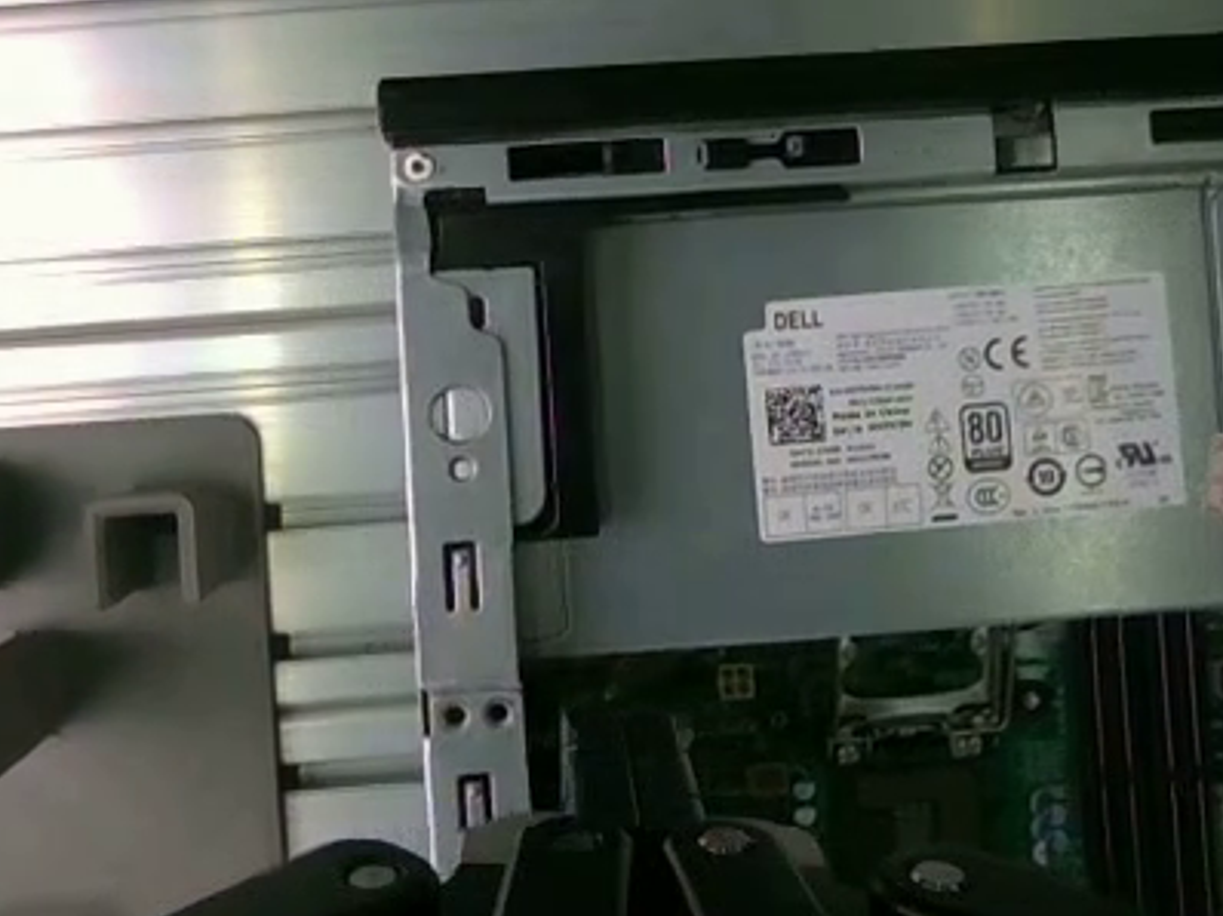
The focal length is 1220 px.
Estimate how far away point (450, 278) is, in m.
0.203
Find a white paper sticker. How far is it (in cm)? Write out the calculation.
Position in the image: (908, 410)
Edge pixels: (753, 424), (1176, 387)
Size in pixels = √((1176 − 753)² + (424 − 387)²) = 425 px
Actual size ≈ 7.7 cm
Distance = focal length × actual size / size in pixels = 1220 × 7.7 / 425 = 22.1 cm
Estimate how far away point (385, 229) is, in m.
0.376
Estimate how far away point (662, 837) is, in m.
0.117
